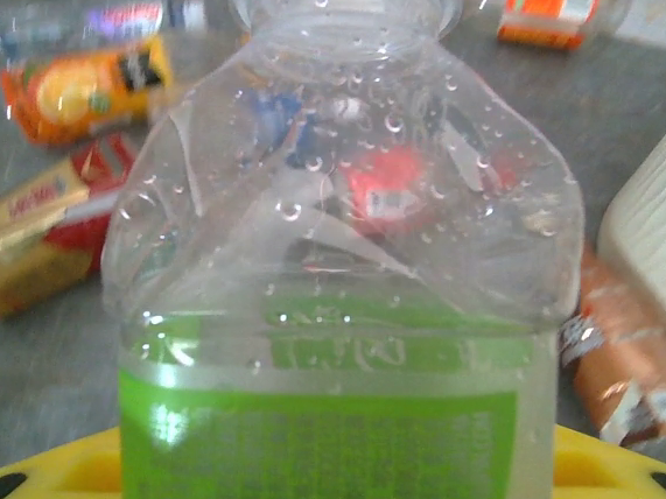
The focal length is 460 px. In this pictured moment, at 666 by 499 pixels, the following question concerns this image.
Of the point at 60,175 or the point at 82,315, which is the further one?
the point at 82,315

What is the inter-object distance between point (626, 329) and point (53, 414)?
35.3 cm

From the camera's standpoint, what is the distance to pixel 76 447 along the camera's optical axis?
0.070 metres

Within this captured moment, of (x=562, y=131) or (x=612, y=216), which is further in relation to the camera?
(x=562, y=131)

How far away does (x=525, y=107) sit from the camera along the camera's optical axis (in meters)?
0.415

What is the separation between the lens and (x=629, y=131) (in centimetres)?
40.3

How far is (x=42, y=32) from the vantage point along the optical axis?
39.0 centimetres

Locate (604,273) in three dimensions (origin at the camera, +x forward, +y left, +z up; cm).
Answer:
(28.4, -17.1, -1.5)

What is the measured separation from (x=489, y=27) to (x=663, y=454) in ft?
1.294

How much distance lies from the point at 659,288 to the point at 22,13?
1.740 ft

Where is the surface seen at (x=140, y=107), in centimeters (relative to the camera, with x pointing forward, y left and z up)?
(36.8, 15.6, 11.5)

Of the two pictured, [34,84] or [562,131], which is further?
[562,131]

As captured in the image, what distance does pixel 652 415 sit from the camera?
23.3cm

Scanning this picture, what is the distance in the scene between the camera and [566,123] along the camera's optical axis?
0.407 meters

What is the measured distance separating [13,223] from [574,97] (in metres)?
0.462

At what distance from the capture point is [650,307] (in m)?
0.270

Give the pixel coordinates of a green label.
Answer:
(320, 459)

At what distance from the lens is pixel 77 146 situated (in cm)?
38.8
